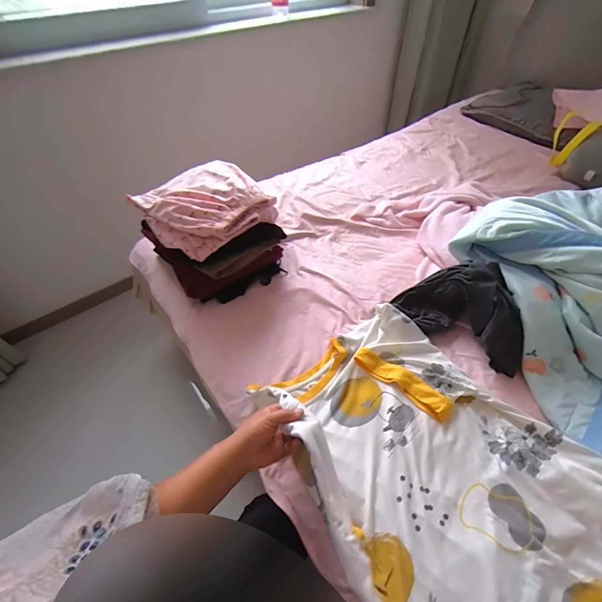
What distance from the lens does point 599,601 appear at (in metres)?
0.442

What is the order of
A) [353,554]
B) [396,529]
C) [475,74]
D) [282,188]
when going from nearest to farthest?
[353,554]
[396,529]
[282,188]
[475,74]

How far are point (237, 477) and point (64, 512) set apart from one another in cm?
19.9

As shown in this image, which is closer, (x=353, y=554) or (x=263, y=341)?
(x=353, y=554)

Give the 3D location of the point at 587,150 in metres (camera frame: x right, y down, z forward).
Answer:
(0.892, -0.468, 1.039)

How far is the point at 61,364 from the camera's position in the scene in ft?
4.295

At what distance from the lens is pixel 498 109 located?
4.554 ft

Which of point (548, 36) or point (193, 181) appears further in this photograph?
point (548, 36)

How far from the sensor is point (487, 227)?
2.285ft

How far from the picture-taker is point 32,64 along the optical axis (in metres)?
0.790

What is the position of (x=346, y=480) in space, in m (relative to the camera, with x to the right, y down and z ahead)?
(0.072, 0.286, 0.530)

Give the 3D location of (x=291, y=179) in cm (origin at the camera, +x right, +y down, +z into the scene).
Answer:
(-3.4, -41.9, 115.1)

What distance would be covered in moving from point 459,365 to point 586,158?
0.899m

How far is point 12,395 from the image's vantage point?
1.227 metres

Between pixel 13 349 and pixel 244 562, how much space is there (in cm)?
132.9

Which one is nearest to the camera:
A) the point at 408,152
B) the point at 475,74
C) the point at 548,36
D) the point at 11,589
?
the point at 11,589

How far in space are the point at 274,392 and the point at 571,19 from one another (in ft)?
6.538

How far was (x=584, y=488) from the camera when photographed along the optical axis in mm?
496

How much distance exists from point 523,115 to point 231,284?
1373 millimetres

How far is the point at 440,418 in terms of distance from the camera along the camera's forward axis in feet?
1.937

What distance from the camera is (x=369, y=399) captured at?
24.33 inches

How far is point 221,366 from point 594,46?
2.005 meters

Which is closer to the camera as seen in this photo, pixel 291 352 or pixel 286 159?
pixel 291 352
